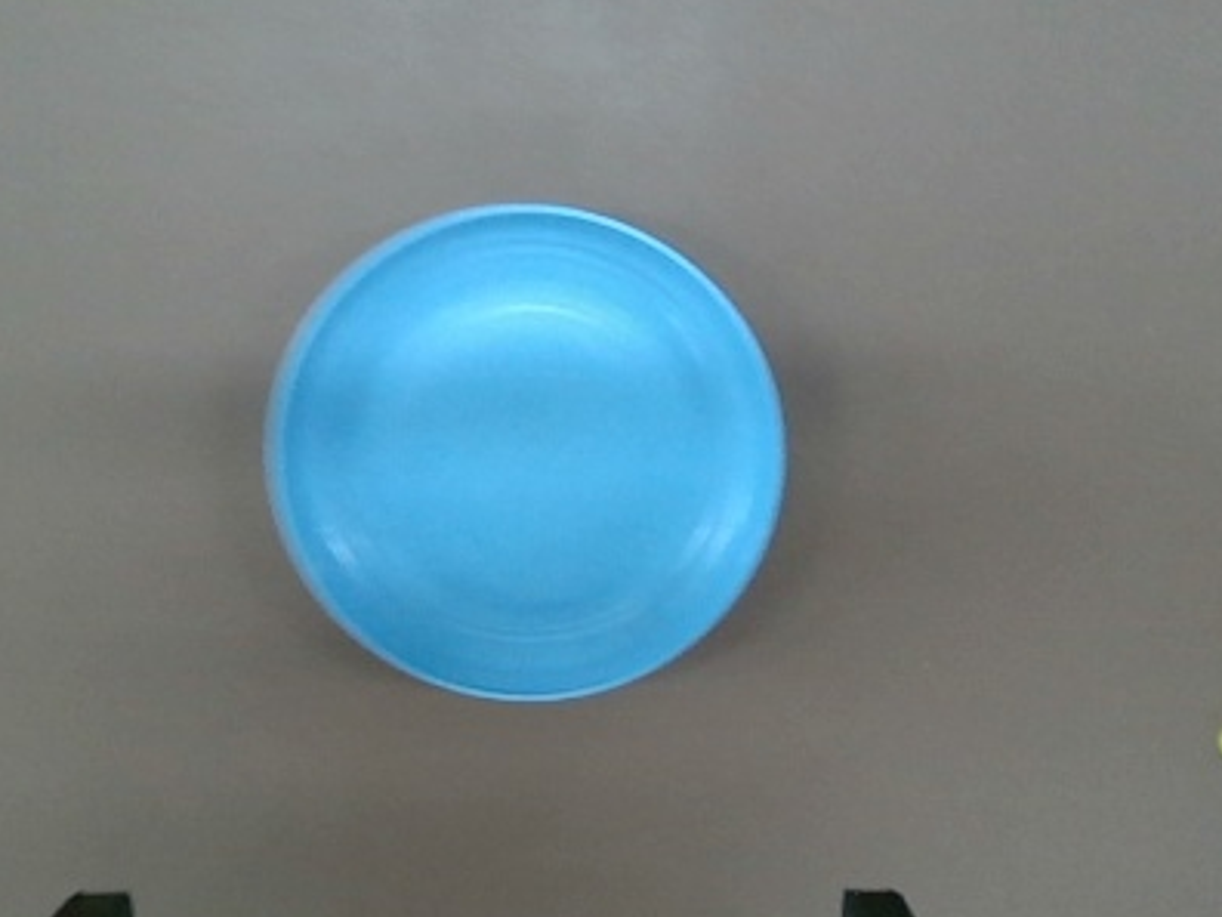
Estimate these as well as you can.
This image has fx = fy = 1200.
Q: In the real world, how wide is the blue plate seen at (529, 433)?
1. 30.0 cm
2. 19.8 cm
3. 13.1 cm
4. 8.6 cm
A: 2. 19.8 cm
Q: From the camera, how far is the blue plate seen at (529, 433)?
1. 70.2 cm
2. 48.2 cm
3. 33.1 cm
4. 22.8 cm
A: 2. 48.2 cm
